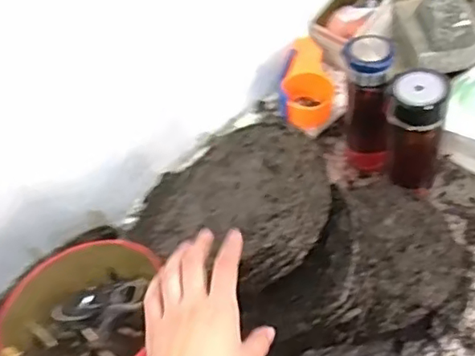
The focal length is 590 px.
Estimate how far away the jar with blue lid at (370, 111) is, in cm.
81.5
